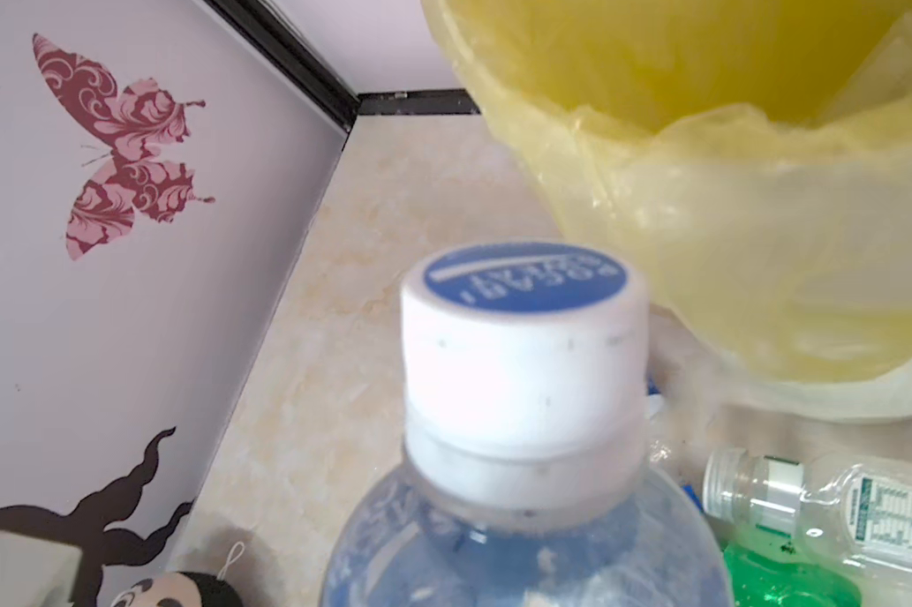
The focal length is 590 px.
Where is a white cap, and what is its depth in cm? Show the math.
Position in the image: (524, 317)
Endpoints: (405, 375), (644, 375)
Size in pixels = 644 − 405 = 239 px
Real size ≈ 2.7 cm
Distance from the camera = focal length × real size ÷ size in pixels = 590 × 2.7 ÷ 239 = 6.7 cm
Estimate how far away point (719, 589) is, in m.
0.07
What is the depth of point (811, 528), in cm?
31.7
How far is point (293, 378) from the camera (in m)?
0.59
